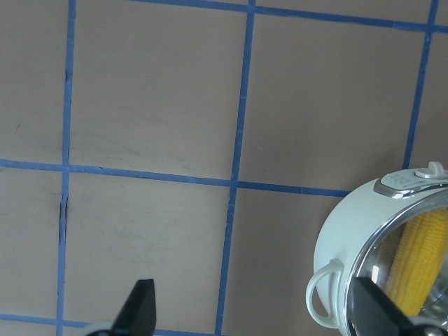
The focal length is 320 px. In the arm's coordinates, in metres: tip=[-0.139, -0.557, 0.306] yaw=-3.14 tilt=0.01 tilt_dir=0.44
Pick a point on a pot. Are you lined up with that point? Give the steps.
Pot: pixel (343, 232)
Going straight down, the gripper lands at: (236, 185)
Offset right in the picture ≈ 0.126 m
Offset up in the picture ≈ -0.044 m
Picture right, in the arm's axes = (cos(yaw), sin(yaw)) = (cos(-3.14), sin(-3.14)) = (-1.000, -0.002)
Picture up, in the arm's axes = (-sin(yaw), cos(yaw)) = (0.002, -1.000)
Move = offset right × picture right + offset up × picture up = 0.126 × (-1.000, -0.002) + (-0.044) × (0.002, -1.000) = (-0.126, 0.044) m
Goal = tip + move = (-0.139, -0.557) + (-0.126, 0.044) = (-0.265, -0.513) m
Distance to move = √((-0.126)² + 0.044²) = 0.133 m
Lined up (within 0.02 m)? 0.133 ≥ 0.02, so no
